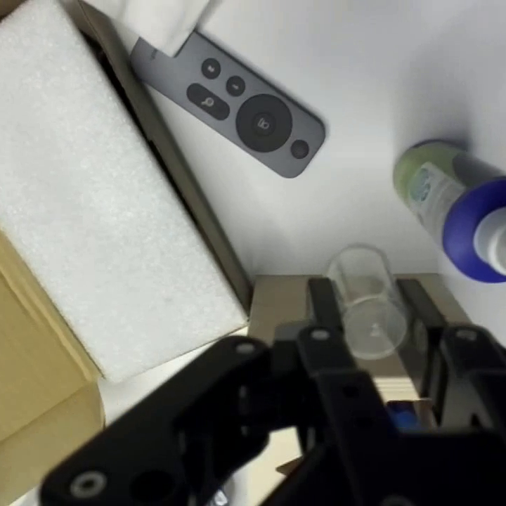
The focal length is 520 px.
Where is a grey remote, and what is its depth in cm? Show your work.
Position in the image: (202, 79)
Edge pixels: (171, 57), (313, 155)
Apparent span = √((313 − 171)² + (155 − 57)²) = 173 px
True span ≈ 11.5 cm
Distance = focal length × true span ÷ apparent span = 520 × 11.5 ÷ 173 = 34.6 cm
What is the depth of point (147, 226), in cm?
33.2
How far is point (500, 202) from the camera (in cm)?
23.4
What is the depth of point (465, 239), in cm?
23.9
